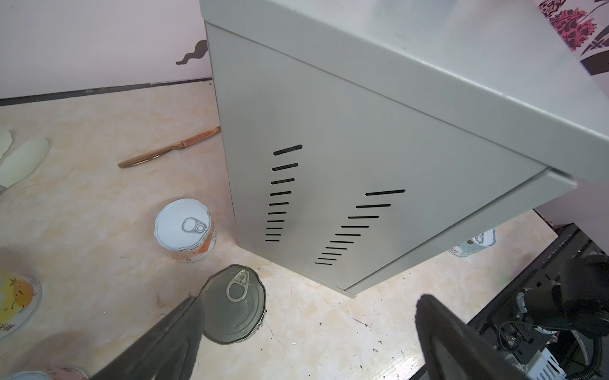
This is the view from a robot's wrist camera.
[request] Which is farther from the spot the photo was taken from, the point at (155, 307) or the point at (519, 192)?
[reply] I'd go with the point at (155, 307).
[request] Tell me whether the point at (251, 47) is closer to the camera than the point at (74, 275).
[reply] Yes
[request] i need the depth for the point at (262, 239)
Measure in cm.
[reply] It's roughly 32.5 cm from the lens.
